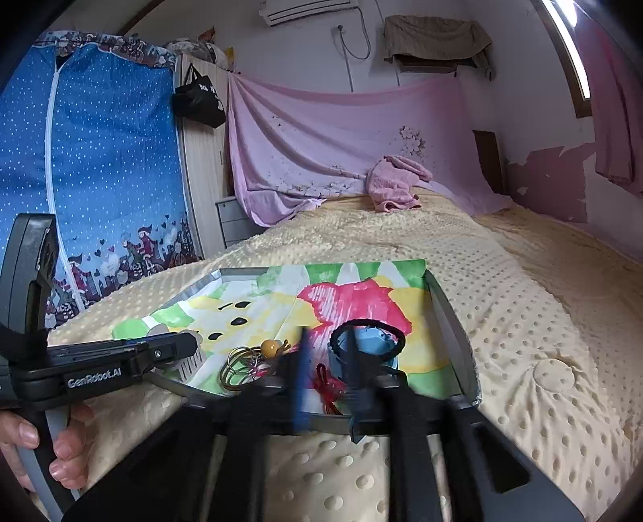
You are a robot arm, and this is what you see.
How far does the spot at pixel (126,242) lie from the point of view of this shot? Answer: Looks like 75.0 cm.
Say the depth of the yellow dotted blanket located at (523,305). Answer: About 24.3 cm.
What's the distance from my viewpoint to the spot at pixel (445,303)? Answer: I'd say 24.7 cm.
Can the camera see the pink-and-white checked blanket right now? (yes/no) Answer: No
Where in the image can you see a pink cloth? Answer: (395,189)
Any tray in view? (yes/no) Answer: Yes
